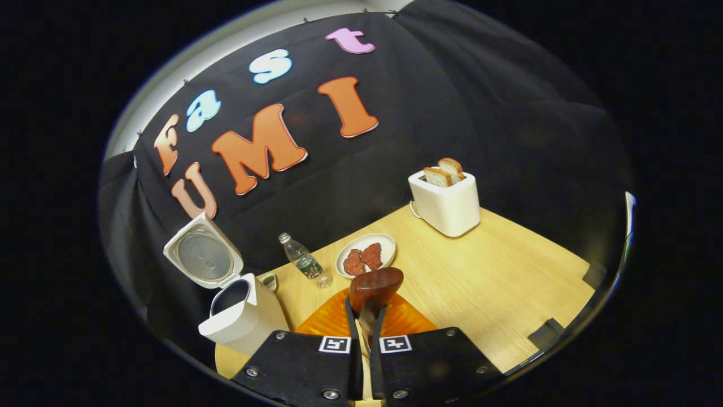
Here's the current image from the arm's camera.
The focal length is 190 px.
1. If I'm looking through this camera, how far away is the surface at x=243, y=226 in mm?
703 millimeters from the camera.
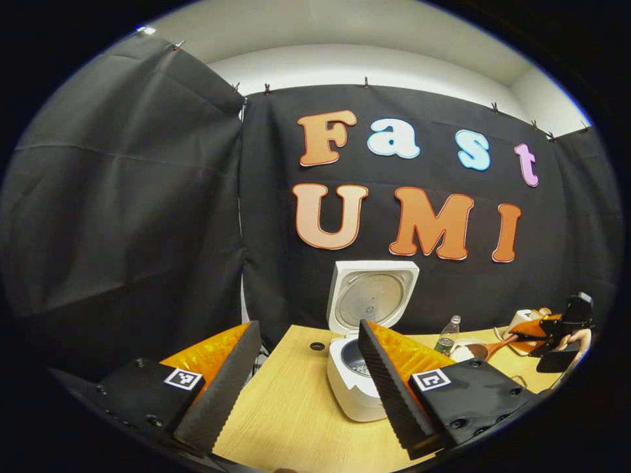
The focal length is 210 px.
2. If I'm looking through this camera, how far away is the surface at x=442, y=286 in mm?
777 millimeters from the camera.
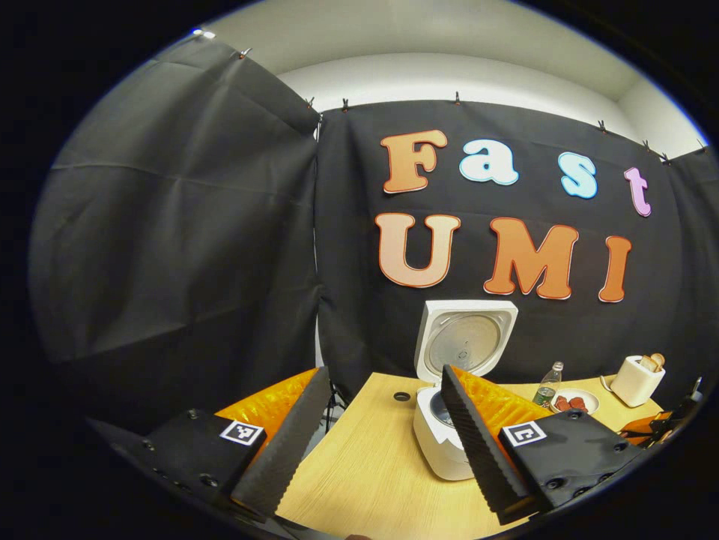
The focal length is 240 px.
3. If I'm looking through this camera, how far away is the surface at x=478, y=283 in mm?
794 millimeters from the camera.
